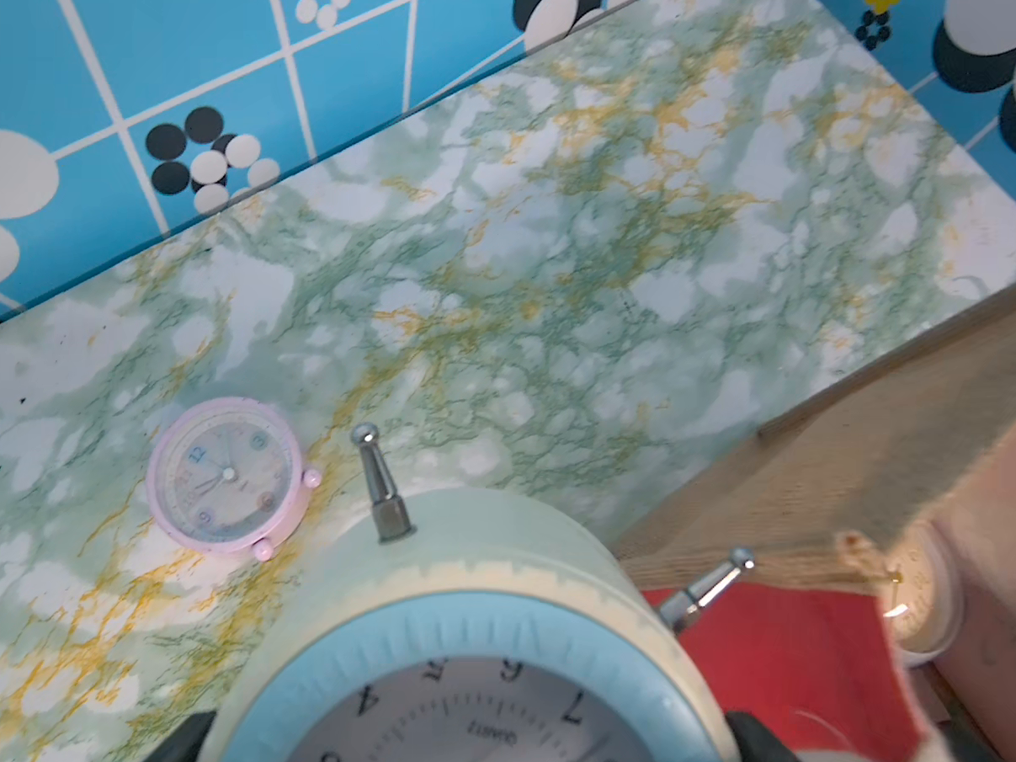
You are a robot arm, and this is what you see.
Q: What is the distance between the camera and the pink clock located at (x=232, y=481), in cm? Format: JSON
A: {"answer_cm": 32.4}
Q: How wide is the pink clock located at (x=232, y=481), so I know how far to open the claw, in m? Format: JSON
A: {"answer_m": 0.090}
